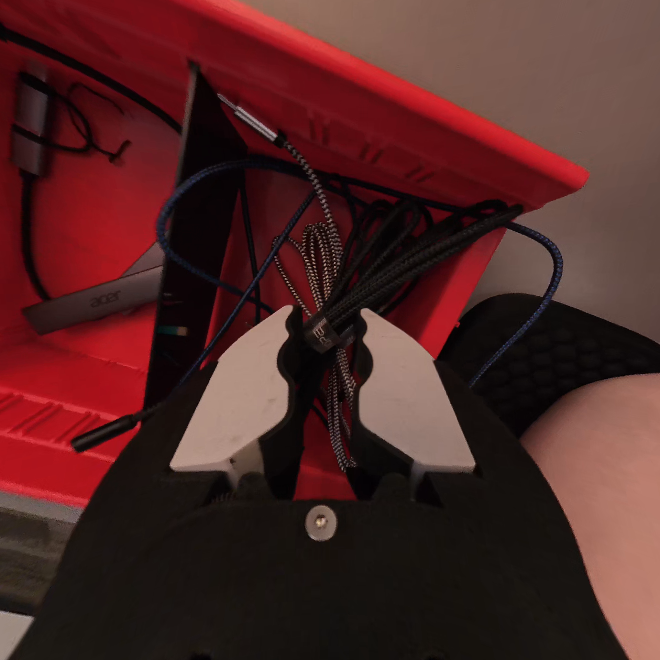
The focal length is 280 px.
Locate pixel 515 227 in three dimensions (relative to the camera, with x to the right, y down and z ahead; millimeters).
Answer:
(87, -48, 130)

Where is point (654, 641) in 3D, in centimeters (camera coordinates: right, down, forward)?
(16.2, 15.5, 13.8)

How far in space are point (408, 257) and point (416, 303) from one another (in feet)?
0.176

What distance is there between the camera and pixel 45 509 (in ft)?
0.950

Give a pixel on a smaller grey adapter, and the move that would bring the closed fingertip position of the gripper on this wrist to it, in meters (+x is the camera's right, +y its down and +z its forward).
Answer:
(30,121), offset (-0.170, -0.110, 0.014)

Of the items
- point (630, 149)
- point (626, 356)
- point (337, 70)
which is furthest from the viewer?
point (626, 356)

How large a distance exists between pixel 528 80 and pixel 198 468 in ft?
0.814

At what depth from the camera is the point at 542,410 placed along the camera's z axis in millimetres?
220

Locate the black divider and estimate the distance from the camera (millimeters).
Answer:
(200, 228), 141 millimeters

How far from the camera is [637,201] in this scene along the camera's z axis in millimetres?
182

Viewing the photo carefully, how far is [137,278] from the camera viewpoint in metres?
0.184

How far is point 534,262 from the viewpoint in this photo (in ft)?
0.647

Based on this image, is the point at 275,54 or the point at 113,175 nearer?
the point at 275,54

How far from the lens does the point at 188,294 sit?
15.0cm

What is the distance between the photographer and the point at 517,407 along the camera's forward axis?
0.218m

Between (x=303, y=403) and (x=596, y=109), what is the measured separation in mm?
245

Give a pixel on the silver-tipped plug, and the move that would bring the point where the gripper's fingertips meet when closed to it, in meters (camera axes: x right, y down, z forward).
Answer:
(250, 121), offset (-0.032, -0.075, -0.033)

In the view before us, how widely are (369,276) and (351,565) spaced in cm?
11.2

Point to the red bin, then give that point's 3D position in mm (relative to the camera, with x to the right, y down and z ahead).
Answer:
[393,118], at (21, -69, 91)

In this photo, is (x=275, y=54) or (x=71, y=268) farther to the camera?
(x=71, y=268)

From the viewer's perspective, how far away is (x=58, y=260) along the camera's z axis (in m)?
0.195
